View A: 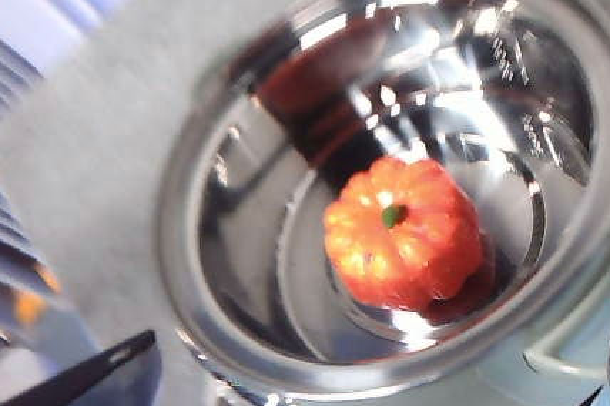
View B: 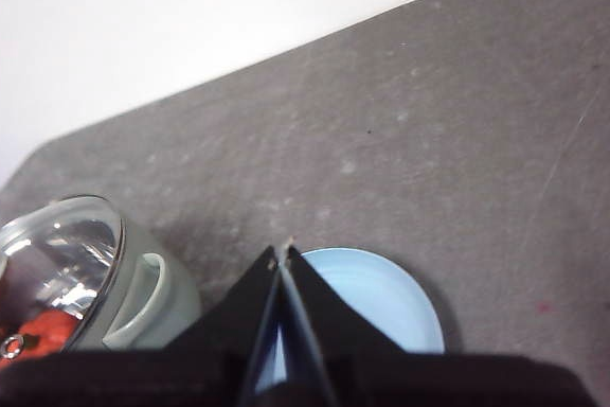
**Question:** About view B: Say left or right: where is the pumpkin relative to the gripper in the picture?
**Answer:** left

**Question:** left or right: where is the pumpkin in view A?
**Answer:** right

